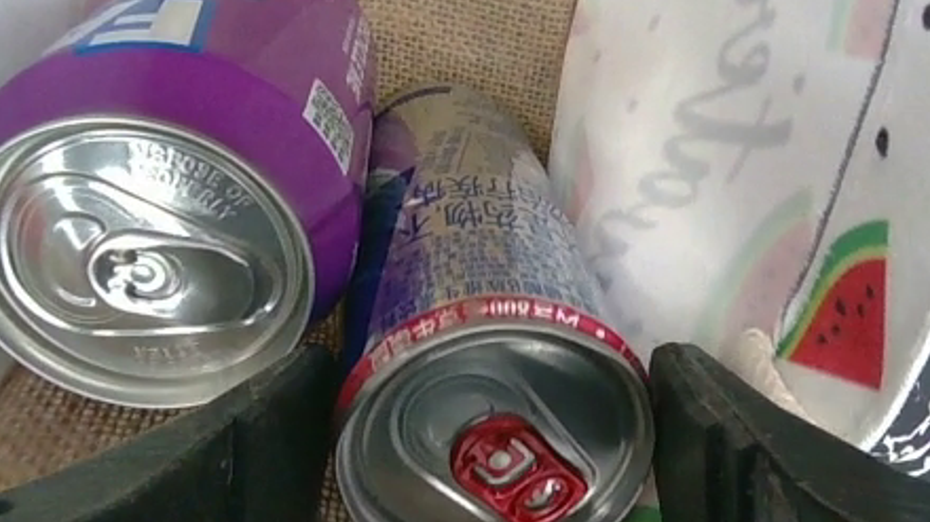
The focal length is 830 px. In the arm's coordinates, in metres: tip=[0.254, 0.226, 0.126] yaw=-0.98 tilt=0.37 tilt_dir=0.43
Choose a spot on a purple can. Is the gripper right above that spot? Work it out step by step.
Purple can: pixel (159, 214)
Where the gripper would land: (493, 357)
Gap right in the image ≈ -0.050 m
Gap up in the image ≈ 0.033 m
Image right, in the arm's axes = (cos(yaw), sin(yaw)) = (cos(-0.98), sin(-0.98)) = (0.557, -0.830)
Image up, in the arm's axes = (-sin(yaw), cos(yaw)) = (0.830, 0.557)
Move = gap right * image right + gap up * image up = -0.050 * (0.557, -0.830) + 0.033 * (0.830, 0.557) = (0.000, 0.060) m
Target = tip + move = (0.254, 0.226) + (0.000, 0.060) = (0.254, 0.286) m
Distance to move = sqrt(0.000^2 + 0.060^2) = 0.060 m
Lined up (within 0.02 m)? 0.060 >= 0.02, so no
